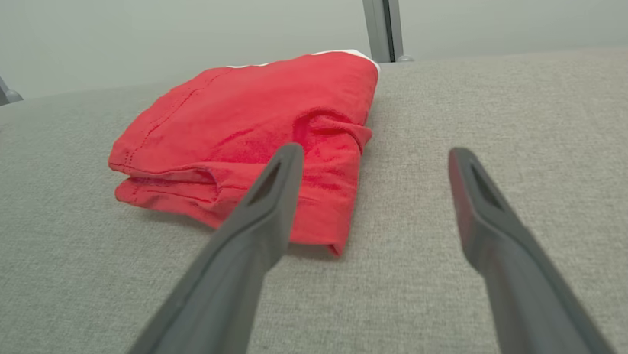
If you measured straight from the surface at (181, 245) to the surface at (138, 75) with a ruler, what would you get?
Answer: Approx. 0.778 m
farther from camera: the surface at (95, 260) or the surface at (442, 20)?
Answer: The surface at (442, 20)
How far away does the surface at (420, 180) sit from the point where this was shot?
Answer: Approx. 0.237 m
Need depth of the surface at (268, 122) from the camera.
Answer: Approx. 0.237 m
